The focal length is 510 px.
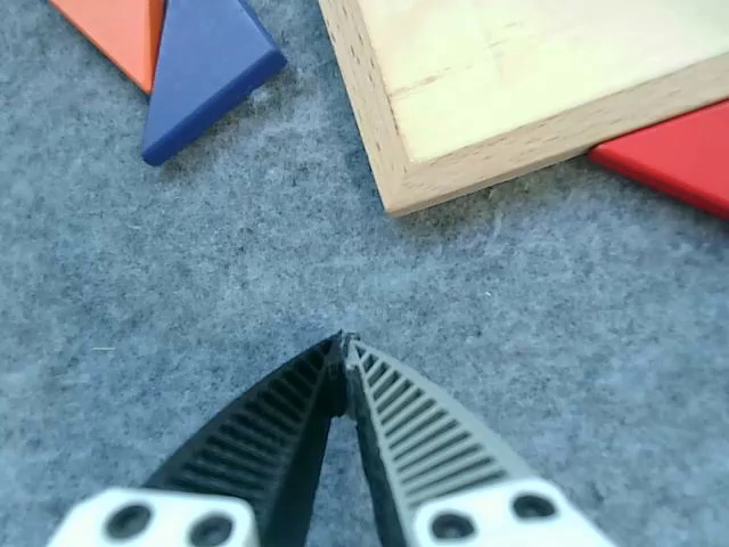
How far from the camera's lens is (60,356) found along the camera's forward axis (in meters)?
0.148

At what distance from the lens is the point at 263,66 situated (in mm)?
133

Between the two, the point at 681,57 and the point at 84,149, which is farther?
the point at 84,149

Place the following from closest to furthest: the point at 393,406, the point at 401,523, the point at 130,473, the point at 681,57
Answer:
1. the point at 401,523
2. the point at 393,406
3. the point at 681,57
4. the point at 130,473

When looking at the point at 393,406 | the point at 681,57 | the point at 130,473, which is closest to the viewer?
the point at 393,406

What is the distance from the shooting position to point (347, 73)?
130 mm

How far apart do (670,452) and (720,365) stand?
2.3cm

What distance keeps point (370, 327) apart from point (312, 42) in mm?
78

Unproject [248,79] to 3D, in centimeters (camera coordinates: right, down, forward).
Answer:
(-3.0, -5.0, 13.4)

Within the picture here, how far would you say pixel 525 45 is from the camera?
0.404 feet

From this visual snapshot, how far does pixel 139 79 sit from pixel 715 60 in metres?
0.140

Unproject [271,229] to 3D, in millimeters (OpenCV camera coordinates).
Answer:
(-25, -11, 138)

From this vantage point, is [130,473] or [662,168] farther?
[130,473]

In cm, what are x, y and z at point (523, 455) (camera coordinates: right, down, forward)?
(3.8, 4.4, 12.4)

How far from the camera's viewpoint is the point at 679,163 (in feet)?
0.370

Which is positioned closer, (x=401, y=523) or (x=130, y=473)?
(x=401, y=523)

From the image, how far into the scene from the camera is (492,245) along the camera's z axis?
0.421 feet

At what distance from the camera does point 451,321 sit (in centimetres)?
12.9

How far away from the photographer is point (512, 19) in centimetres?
12.5

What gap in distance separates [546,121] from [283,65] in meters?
0.068

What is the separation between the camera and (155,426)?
5.58 inches

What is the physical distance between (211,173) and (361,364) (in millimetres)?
69

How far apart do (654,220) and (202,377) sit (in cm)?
12.1
